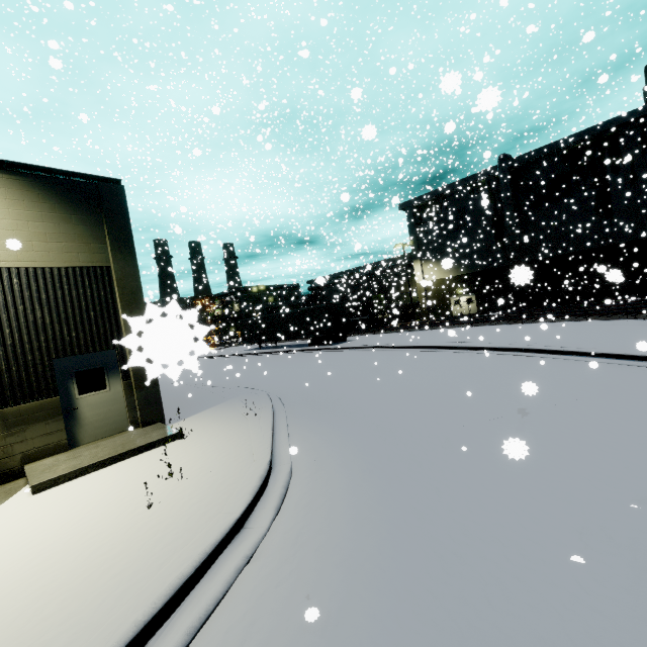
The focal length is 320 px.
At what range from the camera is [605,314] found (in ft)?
64.9

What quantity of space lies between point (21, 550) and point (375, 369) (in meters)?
12.9

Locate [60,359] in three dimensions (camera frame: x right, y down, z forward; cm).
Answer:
(-722, 98, 887)

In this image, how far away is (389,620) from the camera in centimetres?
311

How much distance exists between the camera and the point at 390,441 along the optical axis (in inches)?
281

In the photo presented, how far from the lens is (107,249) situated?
9805mm

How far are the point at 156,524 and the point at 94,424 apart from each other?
5.95 meters

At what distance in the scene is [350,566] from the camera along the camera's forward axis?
384 centimetres

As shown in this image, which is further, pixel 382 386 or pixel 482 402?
pixel 382 386

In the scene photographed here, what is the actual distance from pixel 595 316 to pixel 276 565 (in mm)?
23493

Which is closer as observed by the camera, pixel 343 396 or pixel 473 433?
pixel 473 433

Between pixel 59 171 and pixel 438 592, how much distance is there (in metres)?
12.4

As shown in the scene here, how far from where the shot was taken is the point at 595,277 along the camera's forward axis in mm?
31031

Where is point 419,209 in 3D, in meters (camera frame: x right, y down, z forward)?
(12.44, -14.81, 42.12)

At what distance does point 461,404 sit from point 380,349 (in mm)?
13266

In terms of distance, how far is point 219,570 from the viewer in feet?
13.1

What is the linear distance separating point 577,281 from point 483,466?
116ft

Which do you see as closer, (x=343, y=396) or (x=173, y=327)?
(x=173, y=327)

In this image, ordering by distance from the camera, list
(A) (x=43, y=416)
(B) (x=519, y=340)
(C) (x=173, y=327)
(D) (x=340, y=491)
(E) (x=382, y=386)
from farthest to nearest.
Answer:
(B) (x=519, y=340), (E) (x=382, y=386), (A) (x=43, y=416), (D) (x=340, y=491), (C) (x=173, y=327)

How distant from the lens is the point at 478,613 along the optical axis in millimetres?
3051

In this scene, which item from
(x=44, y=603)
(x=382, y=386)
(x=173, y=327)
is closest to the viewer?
(x=173, y=327)

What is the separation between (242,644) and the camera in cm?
311

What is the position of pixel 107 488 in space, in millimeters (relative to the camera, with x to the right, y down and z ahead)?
(-4292, 3287, 6434)
